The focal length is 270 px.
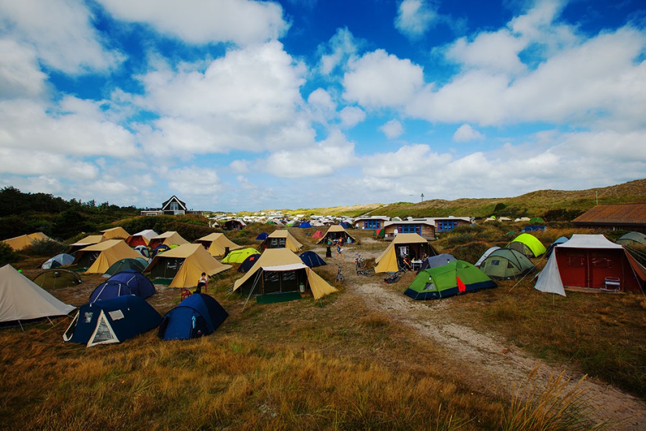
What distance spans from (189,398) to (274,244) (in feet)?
84.0

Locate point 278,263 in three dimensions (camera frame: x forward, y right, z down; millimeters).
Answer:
(13875, -2272, 2458)

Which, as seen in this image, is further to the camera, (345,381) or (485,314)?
(485,314)

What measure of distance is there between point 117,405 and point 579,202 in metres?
69.0

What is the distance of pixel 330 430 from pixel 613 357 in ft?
24.6

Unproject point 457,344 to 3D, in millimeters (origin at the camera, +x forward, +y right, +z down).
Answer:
(8070, 3981, 3824)

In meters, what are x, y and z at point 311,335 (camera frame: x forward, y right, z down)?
(9.16, -0.39, 4.02)

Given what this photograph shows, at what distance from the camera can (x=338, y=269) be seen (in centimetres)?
1900

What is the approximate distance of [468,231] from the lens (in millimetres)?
34406

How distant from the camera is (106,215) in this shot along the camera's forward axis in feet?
169

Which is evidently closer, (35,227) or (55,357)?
(55,357)

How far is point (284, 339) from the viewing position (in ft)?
29.4

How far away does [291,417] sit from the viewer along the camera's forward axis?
14.0ft

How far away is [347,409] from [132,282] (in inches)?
540

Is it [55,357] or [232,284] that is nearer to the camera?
[55,357]

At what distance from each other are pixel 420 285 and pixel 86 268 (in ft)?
80.5

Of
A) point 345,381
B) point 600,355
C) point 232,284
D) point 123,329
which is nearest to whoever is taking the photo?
point 345,381

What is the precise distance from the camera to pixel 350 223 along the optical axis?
57.5m

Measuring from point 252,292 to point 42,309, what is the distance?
8.15 meters

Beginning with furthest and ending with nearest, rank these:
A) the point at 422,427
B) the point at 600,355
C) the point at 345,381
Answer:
the point at 600,355
the point at 345,381
the point at 422,427

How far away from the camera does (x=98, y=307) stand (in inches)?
362

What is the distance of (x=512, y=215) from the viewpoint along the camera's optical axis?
178 ft

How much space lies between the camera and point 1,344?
28.3ft
